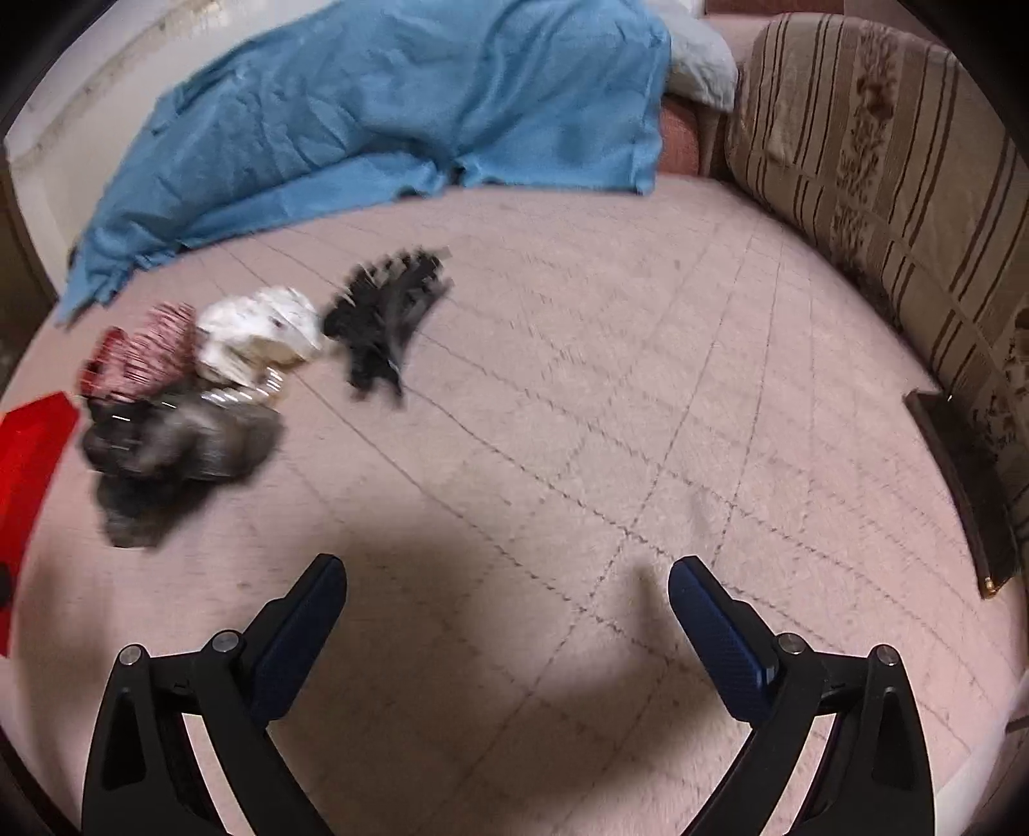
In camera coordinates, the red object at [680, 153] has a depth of 0.410 m.
